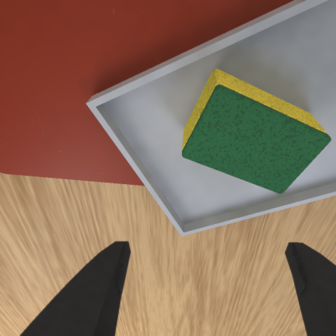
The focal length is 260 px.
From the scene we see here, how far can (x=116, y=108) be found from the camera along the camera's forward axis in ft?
0.679

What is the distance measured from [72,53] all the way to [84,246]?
231 mm

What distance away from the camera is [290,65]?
17.4 cm

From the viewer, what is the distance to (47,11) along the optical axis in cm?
17.4

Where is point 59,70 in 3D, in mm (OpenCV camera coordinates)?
(-79, -72, 196)

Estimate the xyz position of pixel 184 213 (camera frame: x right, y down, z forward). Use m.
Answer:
(0.018, 0.049, 0.274)

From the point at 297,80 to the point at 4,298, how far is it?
511 millimetres

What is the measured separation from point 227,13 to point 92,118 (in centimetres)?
12.8

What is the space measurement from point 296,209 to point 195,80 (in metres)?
0.175

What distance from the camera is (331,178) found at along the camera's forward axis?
0.230m

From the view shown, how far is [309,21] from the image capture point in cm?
15.7

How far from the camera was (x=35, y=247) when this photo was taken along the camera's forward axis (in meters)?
0.339

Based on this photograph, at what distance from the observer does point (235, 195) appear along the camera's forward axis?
0.829ft

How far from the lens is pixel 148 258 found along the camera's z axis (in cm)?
33.5

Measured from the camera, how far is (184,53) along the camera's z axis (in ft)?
0.584

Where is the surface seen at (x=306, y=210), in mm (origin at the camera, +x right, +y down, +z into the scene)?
(148, 45, 261)
